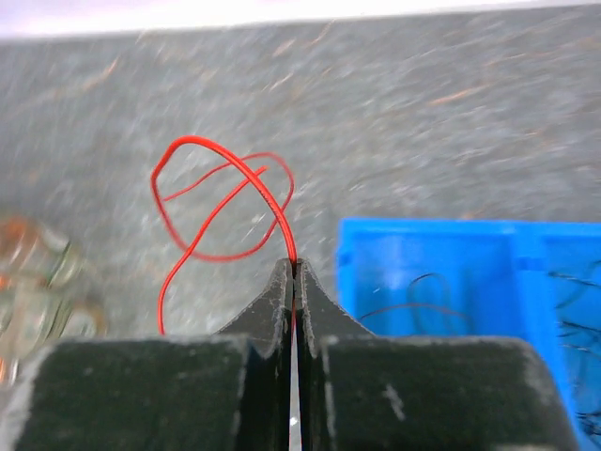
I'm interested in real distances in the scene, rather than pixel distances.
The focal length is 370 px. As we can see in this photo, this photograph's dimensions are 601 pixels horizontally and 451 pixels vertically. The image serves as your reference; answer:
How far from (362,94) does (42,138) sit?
0.466 meters

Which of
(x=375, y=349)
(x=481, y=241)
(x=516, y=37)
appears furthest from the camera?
(x=516, y=37)

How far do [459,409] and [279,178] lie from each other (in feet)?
1.458

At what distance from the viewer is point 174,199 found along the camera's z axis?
47.0 centimetres

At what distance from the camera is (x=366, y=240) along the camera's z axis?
323 mm

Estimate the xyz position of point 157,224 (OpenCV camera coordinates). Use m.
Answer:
(-0.178, -0.002, 0.460)

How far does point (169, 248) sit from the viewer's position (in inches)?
17.55

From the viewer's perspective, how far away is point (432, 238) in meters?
0.317

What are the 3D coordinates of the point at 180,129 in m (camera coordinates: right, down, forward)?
(-0.165, -0.135, 0.512)

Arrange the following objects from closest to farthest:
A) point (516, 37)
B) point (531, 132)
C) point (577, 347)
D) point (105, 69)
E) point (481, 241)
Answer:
point (481, 241) → point (577, 347) → point (531, 132) → point (516, 37) → point (105, 69)

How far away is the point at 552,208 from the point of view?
41.8cm

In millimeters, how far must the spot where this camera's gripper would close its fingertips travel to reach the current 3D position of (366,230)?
175

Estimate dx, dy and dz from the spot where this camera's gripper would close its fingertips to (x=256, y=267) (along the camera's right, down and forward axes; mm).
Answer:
(-46, 29, 277)

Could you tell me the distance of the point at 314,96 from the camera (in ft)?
1.673

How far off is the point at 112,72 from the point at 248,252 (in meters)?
0.378

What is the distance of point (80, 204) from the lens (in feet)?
1.582

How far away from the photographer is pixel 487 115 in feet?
1.550

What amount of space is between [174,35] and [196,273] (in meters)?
0.400

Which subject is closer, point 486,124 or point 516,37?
point 486,124

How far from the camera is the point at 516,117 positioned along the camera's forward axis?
46.7cm

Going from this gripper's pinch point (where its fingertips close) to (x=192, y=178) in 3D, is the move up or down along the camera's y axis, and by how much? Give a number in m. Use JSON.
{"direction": "up", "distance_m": 0.081}

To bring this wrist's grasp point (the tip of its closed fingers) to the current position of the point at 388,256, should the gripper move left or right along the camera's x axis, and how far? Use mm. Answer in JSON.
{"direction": "right", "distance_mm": 87}

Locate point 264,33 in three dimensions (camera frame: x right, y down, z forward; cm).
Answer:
(-5.3, -29.8, 56.4)

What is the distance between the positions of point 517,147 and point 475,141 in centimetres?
5.0

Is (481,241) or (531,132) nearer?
(481,241)

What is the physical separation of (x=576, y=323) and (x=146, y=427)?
45.4 centimetres

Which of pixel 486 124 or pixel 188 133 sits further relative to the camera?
pixel 188 133
